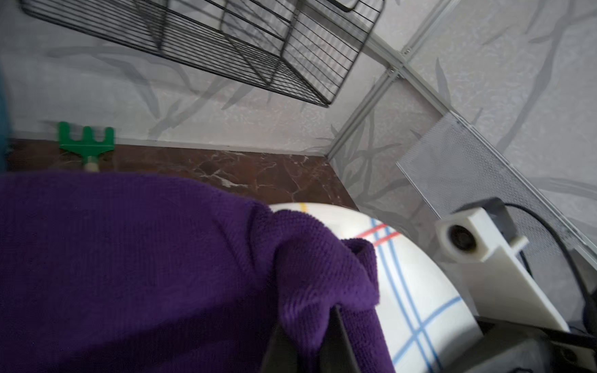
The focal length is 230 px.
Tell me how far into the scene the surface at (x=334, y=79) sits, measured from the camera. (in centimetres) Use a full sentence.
The camera sees the surface at (x=334, y=79) at a depth of 65.8 cm.
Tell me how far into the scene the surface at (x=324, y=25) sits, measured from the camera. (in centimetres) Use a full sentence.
The camera sees the surface at (x=324, y=25) at a depth of 50.9 cm.
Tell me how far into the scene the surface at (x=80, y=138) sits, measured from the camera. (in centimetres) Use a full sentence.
The camera sees the surface at (x=80, y=138) at a depth of 40.9 cm.
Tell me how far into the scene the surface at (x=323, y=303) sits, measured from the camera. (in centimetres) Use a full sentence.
The camera sees the surface at (x=323, y=303) at a depth of 6.6 cm.
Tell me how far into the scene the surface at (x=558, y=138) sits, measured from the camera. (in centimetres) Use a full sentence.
The camera sees the surface at (x=558, y=138) at a depth of 48.0 cm.
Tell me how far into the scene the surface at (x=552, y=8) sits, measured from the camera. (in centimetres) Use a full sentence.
The camera sees the surface at (x=552, y=8) at a depth of 47.5 cm.
